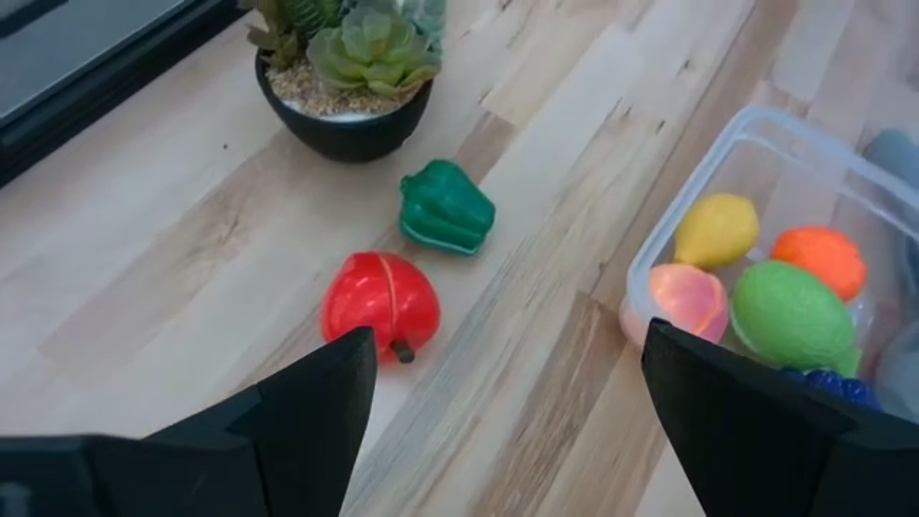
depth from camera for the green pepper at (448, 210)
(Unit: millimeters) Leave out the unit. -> 258
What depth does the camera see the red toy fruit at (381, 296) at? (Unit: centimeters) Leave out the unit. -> 22.1
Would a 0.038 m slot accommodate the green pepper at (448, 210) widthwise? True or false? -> false
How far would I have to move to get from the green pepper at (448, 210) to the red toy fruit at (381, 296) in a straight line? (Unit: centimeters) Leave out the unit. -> 6.6
